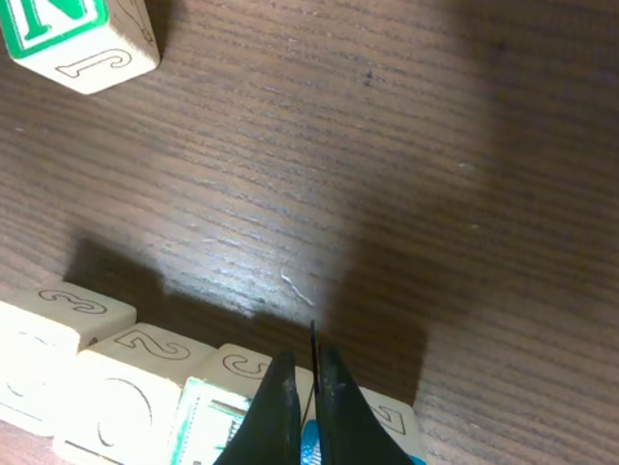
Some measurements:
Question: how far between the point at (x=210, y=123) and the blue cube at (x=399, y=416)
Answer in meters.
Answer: 0.102

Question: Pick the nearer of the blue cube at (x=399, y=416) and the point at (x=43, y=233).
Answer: blue cube at (x=399, y=416)

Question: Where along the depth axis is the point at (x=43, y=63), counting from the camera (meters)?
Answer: 0.108

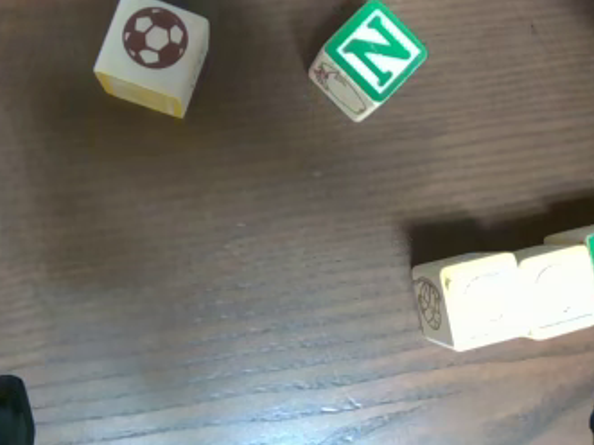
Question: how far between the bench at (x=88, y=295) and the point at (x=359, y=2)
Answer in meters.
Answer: 0.157

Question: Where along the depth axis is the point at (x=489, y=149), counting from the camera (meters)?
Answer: 0.242

